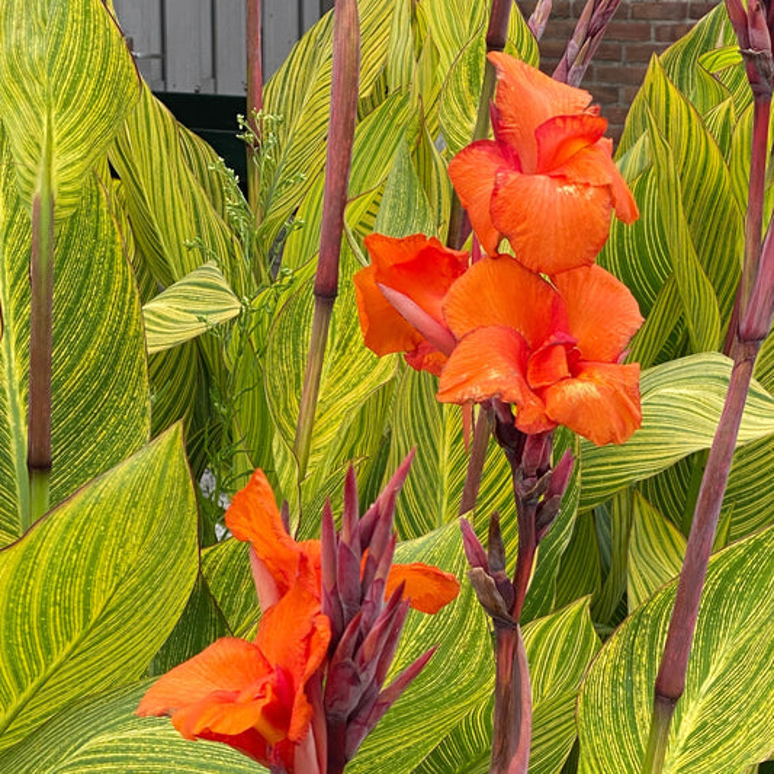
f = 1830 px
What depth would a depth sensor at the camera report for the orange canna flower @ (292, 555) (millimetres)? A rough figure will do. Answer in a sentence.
It's about 1034 millimeters away.
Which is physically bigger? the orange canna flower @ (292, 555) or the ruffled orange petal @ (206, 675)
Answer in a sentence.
The orange canna flower is the larger one.
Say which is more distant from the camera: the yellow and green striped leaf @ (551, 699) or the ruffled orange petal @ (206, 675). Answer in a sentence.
The yellow and green striped leaf is the more distant one.
